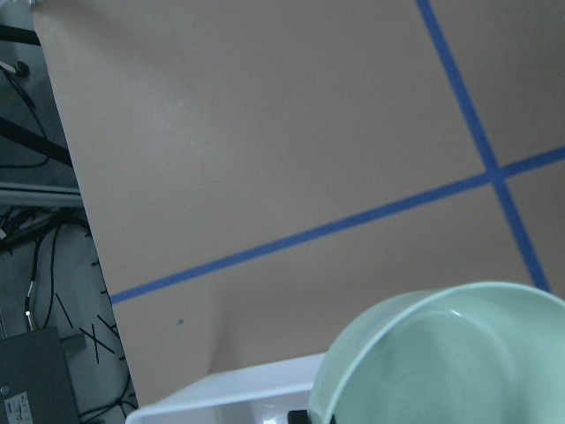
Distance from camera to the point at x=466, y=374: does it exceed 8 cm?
yep
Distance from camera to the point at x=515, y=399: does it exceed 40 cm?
nope
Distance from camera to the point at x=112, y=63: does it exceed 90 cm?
nope
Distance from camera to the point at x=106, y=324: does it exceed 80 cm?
yep
